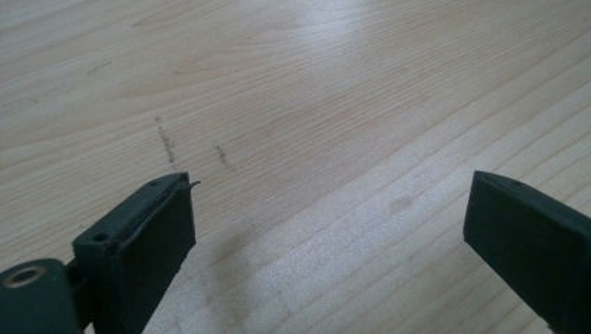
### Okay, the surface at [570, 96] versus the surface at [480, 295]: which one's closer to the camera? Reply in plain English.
I'd say the surface at [480, 295].

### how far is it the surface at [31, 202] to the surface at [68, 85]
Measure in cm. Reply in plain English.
About 7.0 centimeters, straight-line.

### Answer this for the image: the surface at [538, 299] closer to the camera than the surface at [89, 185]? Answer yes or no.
Yes.

